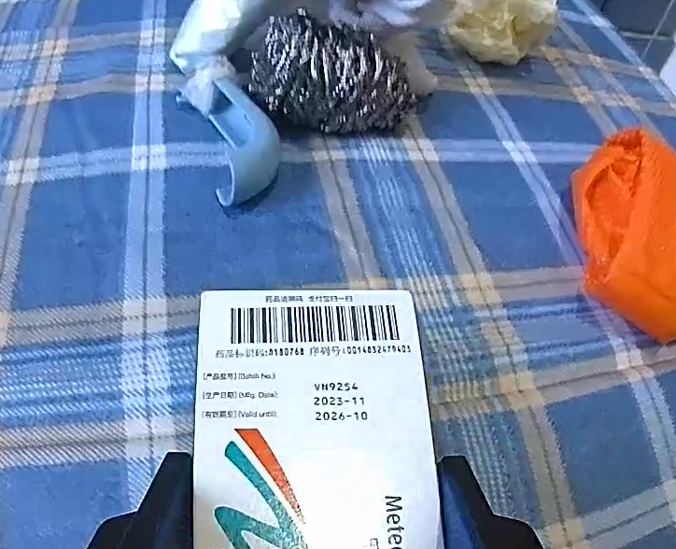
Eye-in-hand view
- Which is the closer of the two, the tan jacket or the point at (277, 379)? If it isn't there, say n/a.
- n/a
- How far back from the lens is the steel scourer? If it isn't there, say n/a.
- About 19.2 cm
